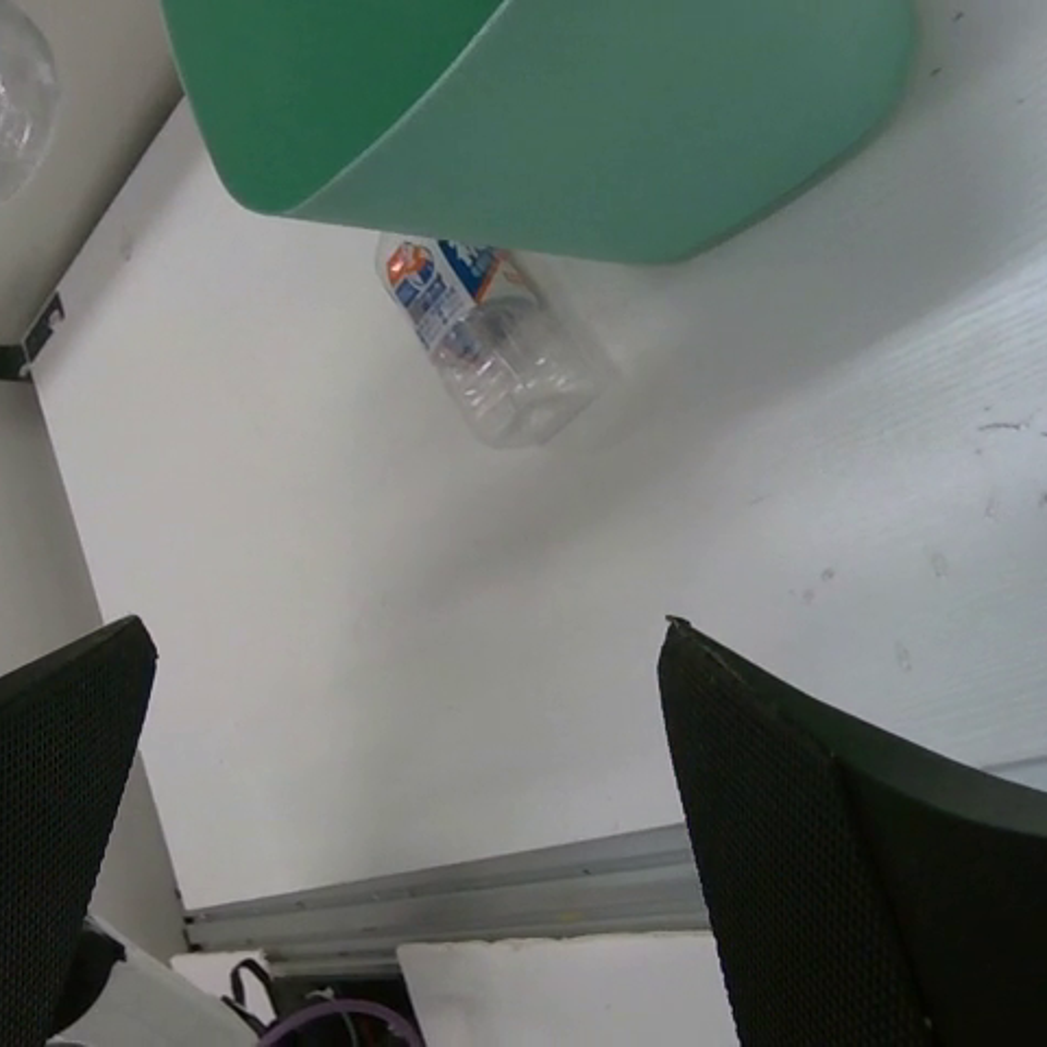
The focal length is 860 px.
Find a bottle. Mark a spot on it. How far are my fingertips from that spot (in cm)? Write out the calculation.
Where the fingertips would meet: pixel (402, 632), depth ≈ 14.9 cm
Bottle: pixel (513, 369), depth ≈ 51.8 cm
Forward = object depth - fingertip depth = 51.8 - 14.9 = 36.9 cm
Right of the fingertips ≈ 5.2 cm
Down from the fingertips ≈ -11.8 cm
Straight-line distance = √(forward² + right² + down²) = √(36.9² + 5.2² + (-11.8)²) = 39.1 cm
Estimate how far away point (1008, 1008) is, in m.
0.060
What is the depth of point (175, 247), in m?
0.798
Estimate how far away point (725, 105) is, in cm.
31.7
